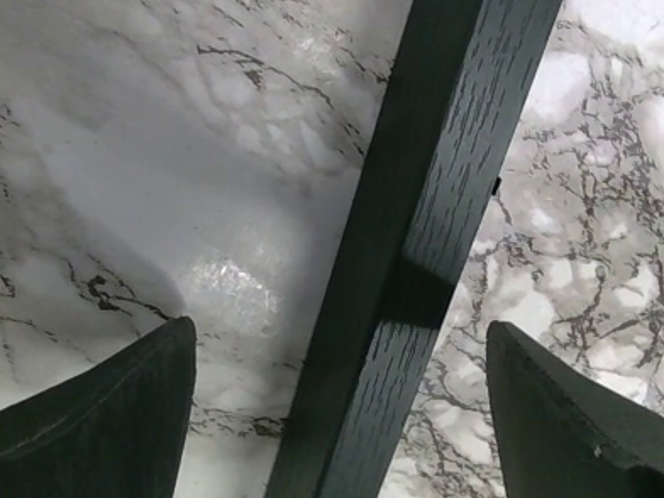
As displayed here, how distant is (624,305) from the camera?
0.211 m

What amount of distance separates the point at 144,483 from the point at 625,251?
0.506ft

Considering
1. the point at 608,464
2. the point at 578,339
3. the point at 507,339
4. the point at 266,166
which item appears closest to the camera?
the point at 608,464

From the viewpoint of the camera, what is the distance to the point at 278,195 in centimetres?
15.1

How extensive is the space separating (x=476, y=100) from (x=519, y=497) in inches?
2.92

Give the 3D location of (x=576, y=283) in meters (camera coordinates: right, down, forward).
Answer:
(0.075, 0.011, 0.198)

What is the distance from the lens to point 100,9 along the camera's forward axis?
12.3 cm

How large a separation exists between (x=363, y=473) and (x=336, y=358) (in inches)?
1.22

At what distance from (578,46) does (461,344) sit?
87mm

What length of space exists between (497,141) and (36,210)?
9.4cm

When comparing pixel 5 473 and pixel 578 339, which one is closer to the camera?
pixel 5 473

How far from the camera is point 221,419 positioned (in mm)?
173

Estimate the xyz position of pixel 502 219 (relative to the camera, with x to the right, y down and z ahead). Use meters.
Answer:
(0.046, -0.008, 0.177)

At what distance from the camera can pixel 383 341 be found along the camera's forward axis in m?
0.147

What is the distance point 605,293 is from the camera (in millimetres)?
205

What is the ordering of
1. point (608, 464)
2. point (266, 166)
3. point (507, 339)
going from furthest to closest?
point (266, 166), point (507, 339), point (608, 464)

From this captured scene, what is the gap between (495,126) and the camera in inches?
5.23

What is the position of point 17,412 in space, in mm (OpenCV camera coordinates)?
(-44, 23, 95)

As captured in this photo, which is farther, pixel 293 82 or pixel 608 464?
pixel 293 82

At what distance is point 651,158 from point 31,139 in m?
0.160

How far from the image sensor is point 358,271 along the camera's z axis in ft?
0.499

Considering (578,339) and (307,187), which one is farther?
(578,339)

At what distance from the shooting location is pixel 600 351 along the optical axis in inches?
8.53
